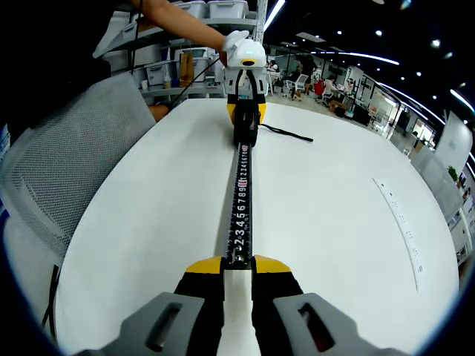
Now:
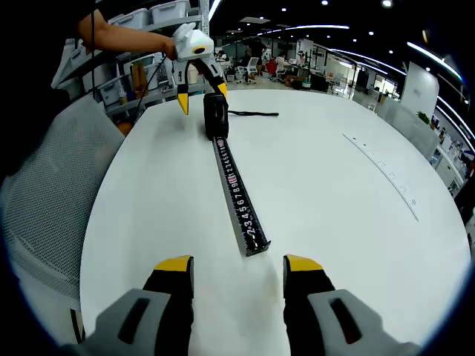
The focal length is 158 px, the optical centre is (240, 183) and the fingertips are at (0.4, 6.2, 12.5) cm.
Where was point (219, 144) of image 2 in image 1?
[242, 148]
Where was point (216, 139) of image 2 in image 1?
[241, 143]
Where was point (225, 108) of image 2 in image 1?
[256, 116]
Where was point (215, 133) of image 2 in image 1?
[242, 138]
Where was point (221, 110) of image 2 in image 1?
[251, 116]
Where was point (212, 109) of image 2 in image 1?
[242, 111]
